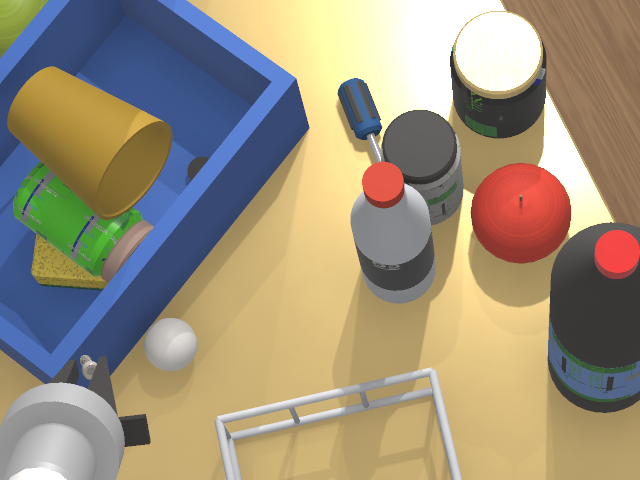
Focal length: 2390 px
Operator: Find the depth of the screwdriver at [361, 112]. I need it in feet. Round it.
Robot: 6 feet
Operator: Tell me the distance from the viewpoint to the jar at [498, 74]. I need it in feet. Round it.
Robot: 6 feet
Operator: Guess how far the bottle at [393, 236] is from the lens. I need it in feet. Round it.
Robot: 6 feet
Operator: Tell me the distance from the camera to the surface at [346, 246]. I need it in feet. Round it.
Robot: 6 feet
Operator: Length of the straight line joining the surface at [476, 410] and the jar at [498, 74]? I need it in feet. Round it.
Robot: 1 foot
Operator: distance from camera to the surface at [440, 229]? I need it in feet. Round it.
Robot: 6 feet
